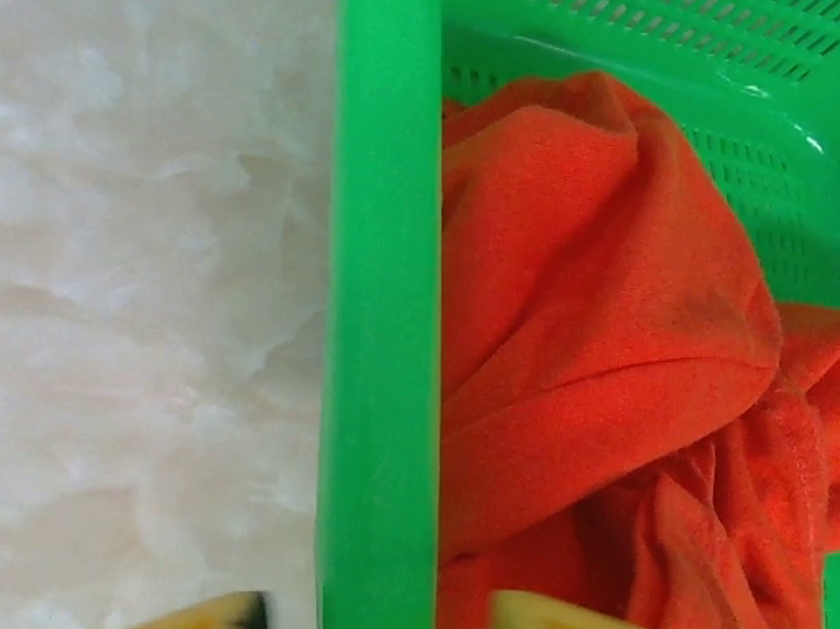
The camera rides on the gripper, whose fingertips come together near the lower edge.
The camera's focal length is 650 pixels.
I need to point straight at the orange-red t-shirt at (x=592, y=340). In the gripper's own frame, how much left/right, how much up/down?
The gripper should go 4.3 cm to the right and 2.3 cm up.

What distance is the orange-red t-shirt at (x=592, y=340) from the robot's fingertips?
7.1 cm from the fingertips.

